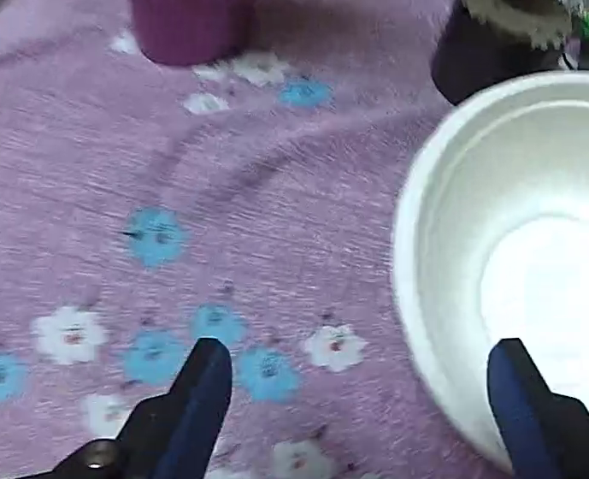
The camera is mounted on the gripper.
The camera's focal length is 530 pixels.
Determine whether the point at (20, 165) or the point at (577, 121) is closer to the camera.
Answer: point at (577, 121)
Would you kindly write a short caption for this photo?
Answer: A gripper reaches over a purple floral cloth beside a white bowl.
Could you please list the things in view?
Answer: White bowl, purple container, dark container, floral cloth, gripper fingers
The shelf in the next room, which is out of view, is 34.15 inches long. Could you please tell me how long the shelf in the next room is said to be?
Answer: 34.15 inches
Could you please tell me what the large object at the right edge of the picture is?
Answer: A white bowl
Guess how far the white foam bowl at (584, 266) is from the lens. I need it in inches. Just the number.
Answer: 7.8
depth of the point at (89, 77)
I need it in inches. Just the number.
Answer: 9.2
